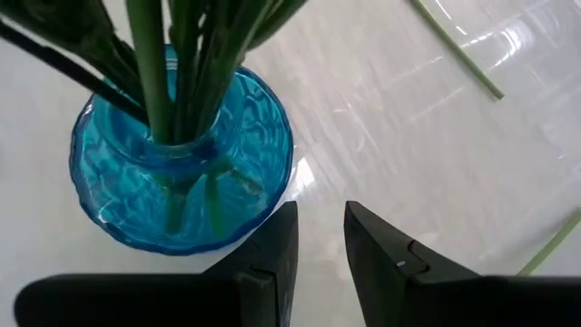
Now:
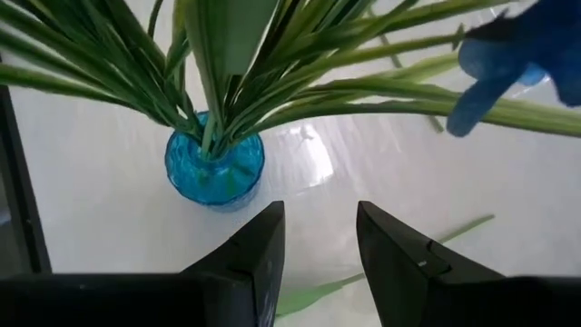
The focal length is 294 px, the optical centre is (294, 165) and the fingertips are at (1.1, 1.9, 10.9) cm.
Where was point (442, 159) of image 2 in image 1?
[509, 137]
